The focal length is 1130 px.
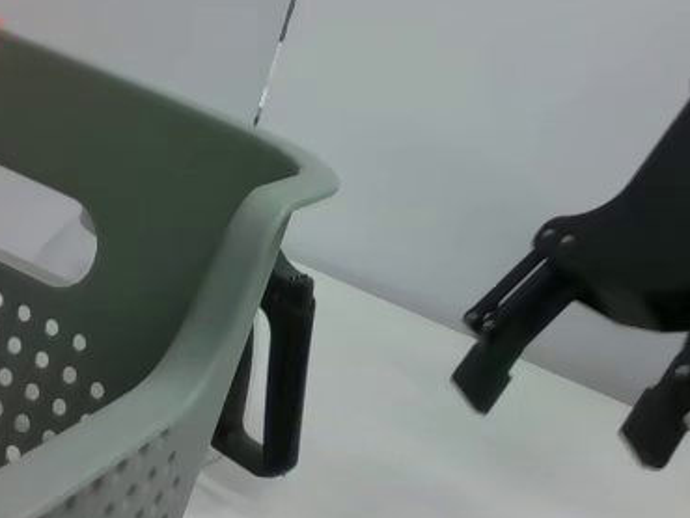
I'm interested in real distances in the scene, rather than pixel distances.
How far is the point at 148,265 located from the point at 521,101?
0.593m

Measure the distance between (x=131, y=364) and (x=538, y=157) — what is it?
596 mm

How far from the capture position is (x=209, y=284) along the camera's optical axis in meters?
0.222

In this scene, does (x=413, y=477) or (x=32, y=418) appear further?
(x=413, y=477)

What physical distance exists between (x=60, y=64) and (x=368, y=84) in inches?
23.22

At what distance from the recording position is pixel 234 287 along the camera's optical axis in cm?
22.2

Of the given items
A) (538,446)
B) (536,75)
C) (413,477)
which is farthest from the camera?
(536,75)

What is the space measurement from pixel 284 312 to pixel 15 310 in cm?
17.2

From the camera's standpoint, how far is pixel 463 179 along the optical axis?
880 mm

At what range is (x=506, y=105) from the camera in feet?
2.827

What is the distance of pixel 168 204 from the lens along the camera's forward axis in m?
0.303

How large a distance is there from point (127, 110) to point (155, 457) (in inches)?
4.37

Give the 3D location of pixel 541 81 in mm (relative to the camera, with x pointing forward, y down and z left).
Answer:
(852, -132, -146)

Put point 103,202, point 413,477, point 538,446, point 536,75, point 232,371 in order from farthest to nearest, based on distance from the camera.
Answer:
point 536,75
point 538,446
point 413,477
point 103,202
point 232,371

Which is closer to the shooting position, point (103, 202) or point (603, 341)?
point (103, 202)

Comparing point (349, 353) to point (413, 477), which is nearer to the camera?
point (413, 477)

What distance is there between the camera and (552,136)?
856 mm

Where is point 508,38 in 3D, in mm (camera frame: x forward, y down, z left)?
(853, -165, -121)

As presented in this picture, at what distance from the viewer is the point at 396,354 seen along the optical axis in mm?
782

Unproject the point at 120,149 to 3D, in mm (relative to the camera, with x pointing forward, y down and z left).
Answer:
(307, -30, 61)

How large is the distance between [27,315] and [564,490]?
41.5cm

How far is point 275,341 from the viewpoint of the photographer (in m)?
0.490

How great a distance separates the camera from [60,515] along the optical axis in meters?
0.191
